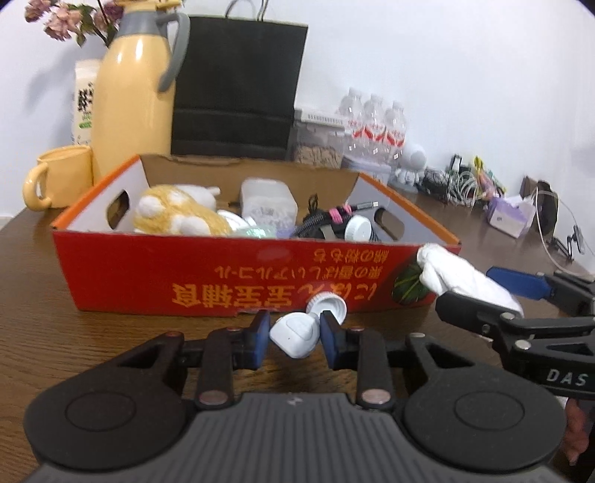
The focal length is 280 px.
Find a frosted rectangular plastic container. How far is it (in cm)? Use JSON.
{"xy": [268, 203], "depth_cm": 31.7}
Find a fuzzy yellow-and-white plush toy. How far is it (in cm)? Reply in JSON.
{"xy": [179, 212], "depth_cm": 22.2}
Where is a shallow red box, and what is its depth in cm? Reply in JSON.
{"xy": [208, 275], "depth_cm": 17.1}
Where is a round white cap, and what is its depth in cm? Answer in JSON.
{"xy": [359, 229], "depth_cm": 23.7}
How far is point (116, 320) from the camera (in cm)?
16.9
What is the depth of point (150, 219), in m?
0.217
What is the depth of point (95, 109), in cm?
29.3
